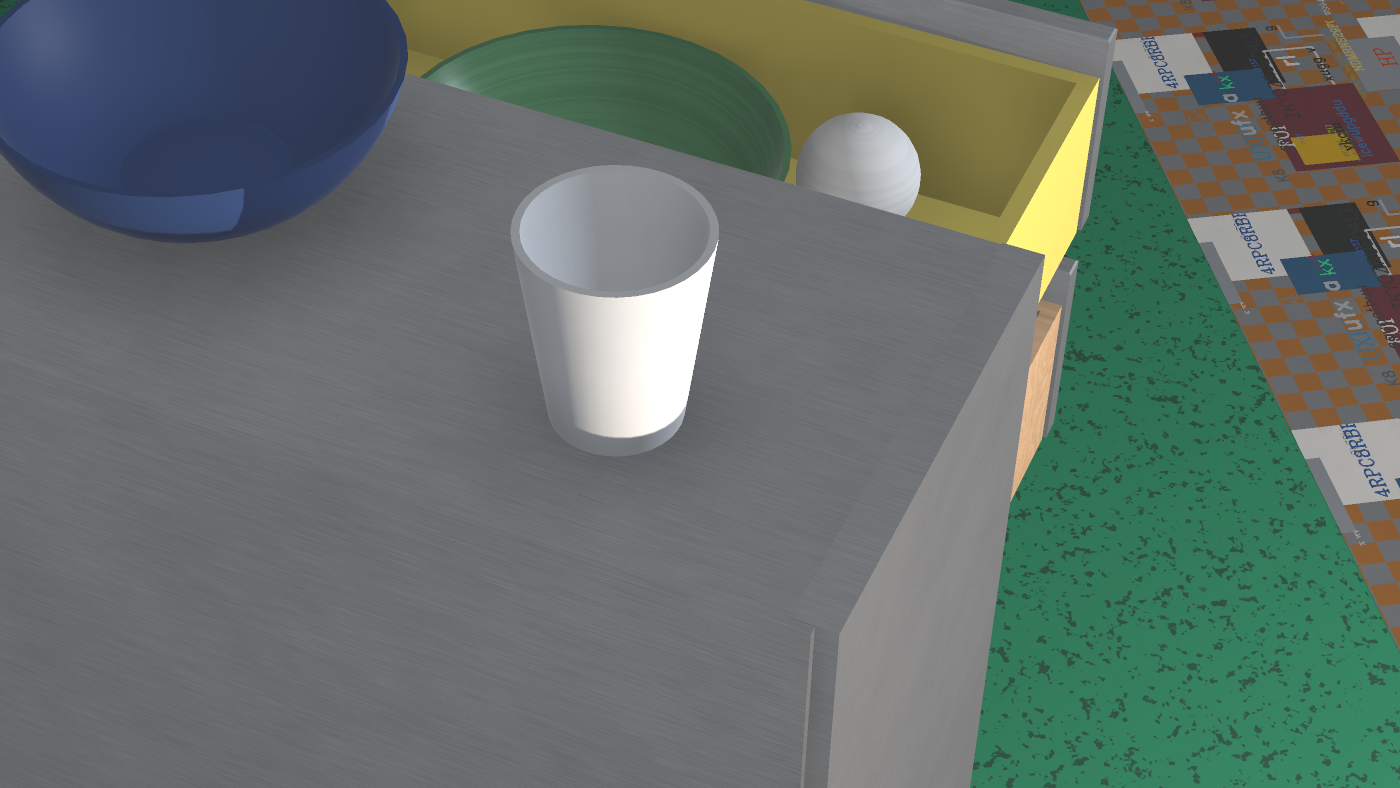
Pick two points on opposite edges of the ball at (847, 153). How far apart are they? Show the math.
Real size ≈ 5.3 cm
Endpoints: (806, 141), (920, 174)
Size in the image = √((920 - 806)² + (174 - 141)²) = 119 px
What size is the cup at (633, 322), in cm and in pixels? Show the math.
Real size ≈ 9.8 cm
Endpoints: (600, 166), (659, 444)
Size in the image = √((659 - 600)² + (444 - 166)²) = 284 px
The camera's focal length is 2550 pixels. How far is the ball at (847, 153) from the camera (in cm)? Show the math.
Distance from the camera = focal length · real size / size in the image = 2550 · 5.3 / 119 = 113.6 cm
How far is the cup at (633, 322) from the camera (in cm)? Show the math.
Distance from the camera = focal length · real size / size in the image = 2550 · 9.8 / 284 = 88.0 cm
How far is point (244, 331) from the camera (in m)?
0.931
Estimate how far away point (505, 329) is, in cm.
93.4
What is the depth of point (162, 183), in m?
0.987
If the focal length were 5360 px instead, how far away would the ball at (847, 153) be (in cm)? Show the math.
Distance from the camera = focal length · real size / size in the image = 5360 · 5.3 / 119 = 238.7 cm
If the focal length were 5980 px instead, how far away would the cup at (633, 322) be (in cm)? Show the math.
Distance from the camera = focal length · real size / size in the image = 5980 · 9.8 / 284 = 206.4 cm
